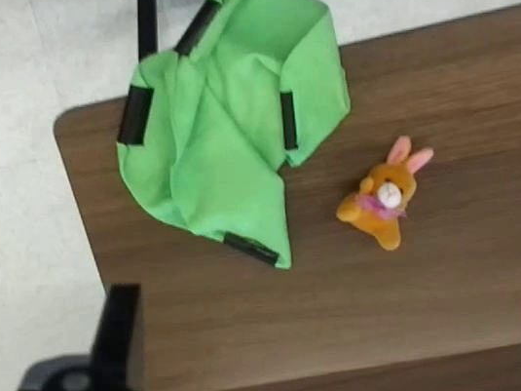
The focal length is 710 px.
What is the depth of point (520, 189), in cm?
58.3
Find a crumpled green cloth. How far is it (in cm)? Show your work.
Position in the image: (234, 121)
Edges: (134, 68), (324, 140)
Size in the image = sqrt((324 - 134)**2 + (140 - 68)**2) = 203 px
Physical size ~ 16.4 cm
Depth = focal length * physical size / size in the image = 710 * 16.4 / 203 = 57.4 cm
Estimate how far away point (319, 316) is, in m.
0.65
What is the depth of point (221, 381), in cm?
68.4
